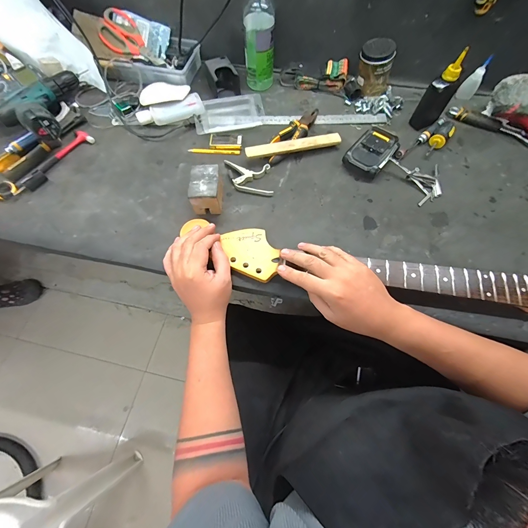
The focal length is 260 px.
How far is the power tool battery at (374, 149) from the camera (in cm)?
52.1
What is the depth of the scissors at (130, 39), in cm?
63.1
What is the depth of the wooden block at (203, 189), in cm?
48.2
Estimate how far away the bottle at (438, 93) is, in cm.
52.3
